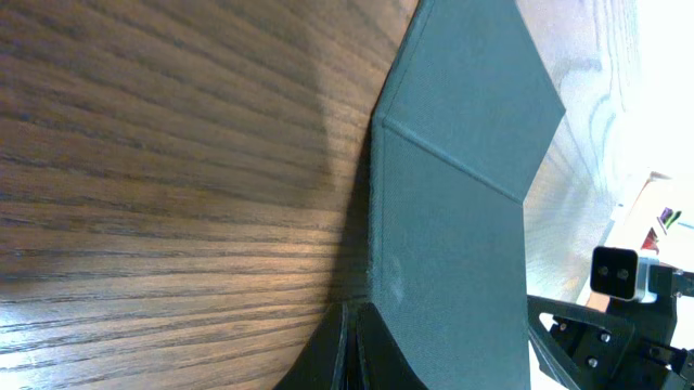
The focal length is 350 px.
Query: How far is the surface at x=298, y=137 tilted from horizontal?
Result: about 0°
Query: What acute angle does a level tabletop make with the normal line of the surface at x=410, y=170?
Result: about 76°
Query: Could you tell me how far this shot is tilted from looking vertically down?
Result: about 49°
